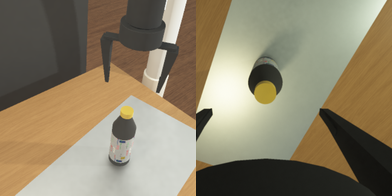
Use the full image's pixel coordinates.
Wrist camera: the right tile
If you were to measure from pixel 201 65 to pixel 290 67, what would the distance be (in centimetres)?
20.9

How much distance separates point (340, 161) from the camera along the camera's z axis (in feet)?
1.685

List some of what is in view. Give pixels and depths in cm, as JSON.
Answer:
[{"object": "bottle", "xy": [265, 75], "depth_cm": 23.8}]

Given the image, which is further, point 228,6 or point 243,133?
point 243,133

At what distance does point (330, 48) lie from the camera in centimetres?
38.8

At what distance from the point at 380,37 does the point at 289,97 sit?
24.2 cm

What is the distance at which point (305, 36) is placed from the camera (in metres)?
0.369

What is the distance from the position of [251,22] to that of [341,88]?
0.262 meters

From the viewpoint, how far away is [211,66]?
0.354 meters

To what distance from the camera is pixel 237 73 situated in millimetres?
371

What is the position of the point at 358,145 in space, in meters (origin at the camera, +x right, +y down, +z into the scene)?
(0.036, 0.027, 0.100)

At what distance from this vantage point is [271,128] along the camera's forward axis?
43.7 cm

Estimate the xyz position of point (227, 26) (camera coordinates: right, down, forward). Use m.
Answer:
(-0.142, -0.154, 0.332)

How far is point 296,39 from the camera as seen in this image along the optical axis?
1.206ft

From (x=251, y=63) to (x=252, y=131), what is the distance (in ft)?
0.604

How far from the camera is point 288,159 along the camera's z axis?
483mm
